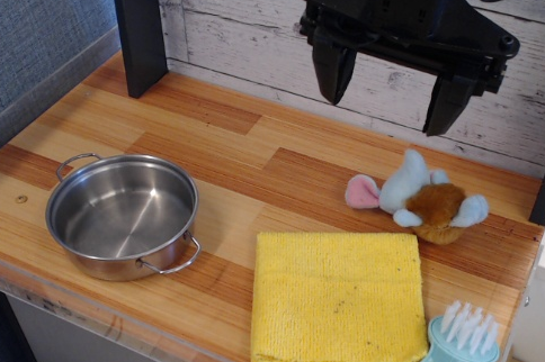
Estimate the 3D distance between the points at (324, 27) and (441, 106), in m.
0.069
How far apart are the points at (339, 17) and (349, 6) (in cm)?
1.2
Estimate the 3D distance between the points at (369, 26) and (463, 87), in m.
0.052
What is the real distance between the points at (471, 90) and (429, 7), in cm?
4.9
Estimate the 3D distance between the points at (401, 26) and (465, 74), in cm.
3.9
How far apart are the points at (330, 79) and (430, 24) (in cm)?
6.8
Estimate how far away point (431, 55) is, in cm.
32.4
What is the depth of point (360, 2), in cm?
31.6
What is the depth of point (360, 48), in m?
0.335
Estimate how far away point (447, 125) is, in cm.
34.7
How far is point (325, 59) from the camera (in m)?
0.336
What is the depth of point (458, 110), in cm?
33.3
